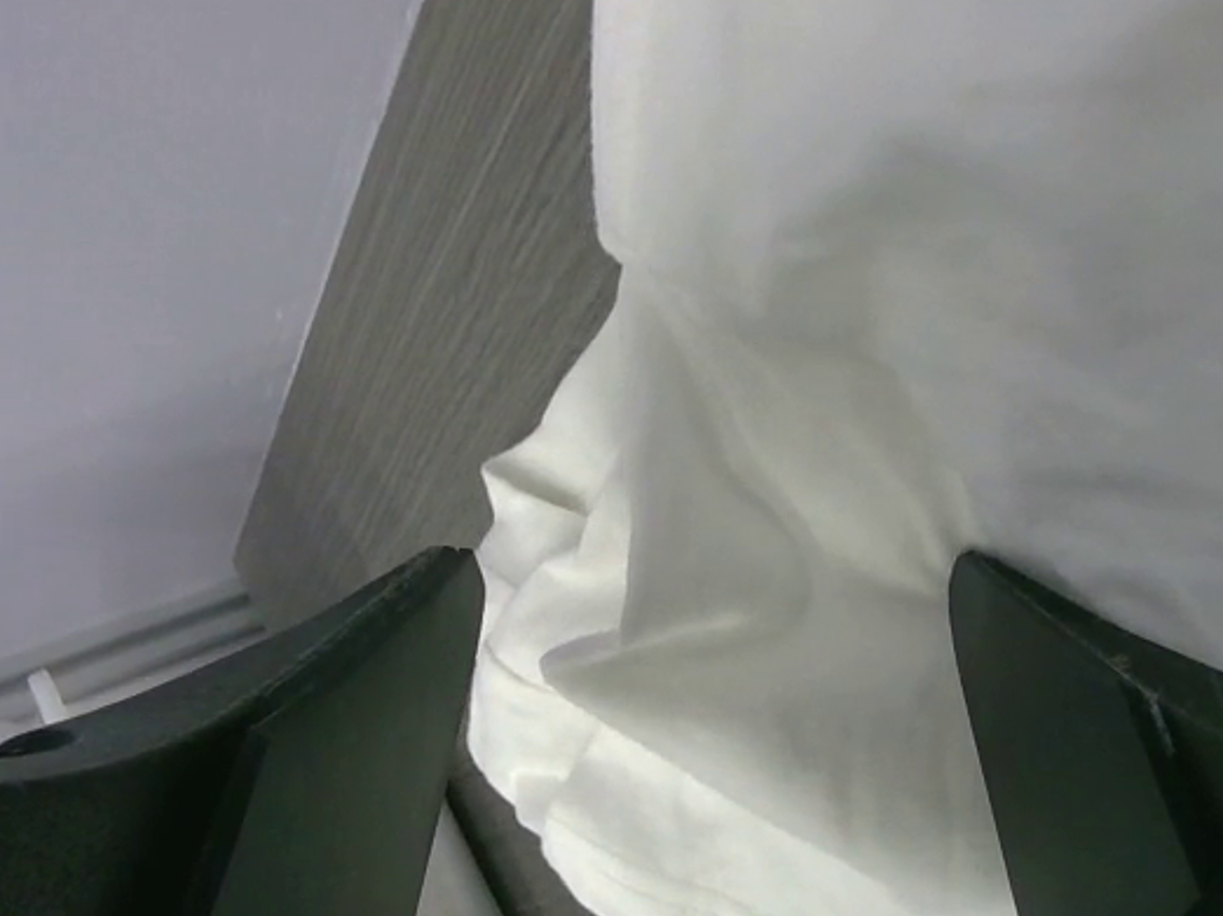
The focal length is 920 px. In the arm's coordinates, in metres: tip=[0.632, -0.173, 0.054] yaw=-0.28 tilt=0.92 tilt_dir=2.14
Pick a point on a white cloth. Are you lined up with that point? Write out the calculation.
White cloth: pixel (1046, 219)
Going straight down, the gripper lands at: (744, 558)
Gap right in the image ~ 0.042 m
Gap up in the image ~ 0.057 m
Image right, in the arm's axes = (cos(yaw), sin(yaw)) = (cos(-0.28), sin(-0.28)) = (0.961, -0.276)
Image up, in the arm's axes = (-sin(yaw), cos(yaw)) = (0.276, 0.961)
Move = gap right * image right + gap up * image up = 0.042 * (0.961, -0.276) + 0.057 * (0.276, 0.961) = (0.056, 0.043) m
New position = tip + move = (0.632, -0.173) + (0.056, 0.043) = (0.688, -0.130) m
Distance to move = sqrt(0.056**2 + 0.043**2) = 0.071 m
Lined up (within 0.02 m)? 0.071 >= 0.02, so no
